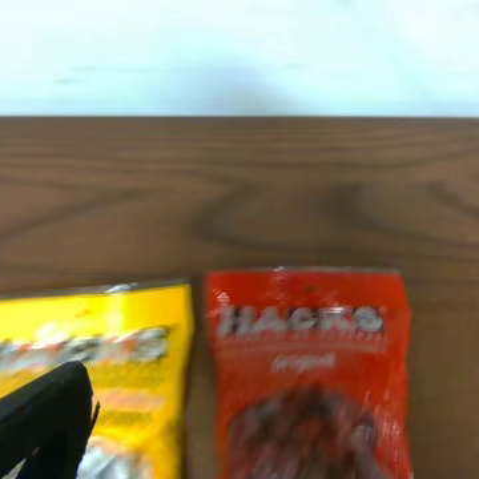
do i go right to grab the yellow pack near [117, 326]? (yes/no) no
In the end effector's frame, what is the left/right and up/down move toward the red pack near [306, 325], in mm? right by 12 millimetres, down by 66 millimetres
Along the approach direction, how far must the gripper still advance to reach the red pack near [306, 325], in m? 0.117 metres
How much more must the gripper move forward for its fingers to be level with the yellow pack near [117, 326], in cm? 10.7 centimetres
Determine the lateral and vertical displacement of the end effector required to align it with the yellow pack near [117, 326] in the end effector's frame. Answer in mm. left by 84 millimetres, down by 60 millimetres
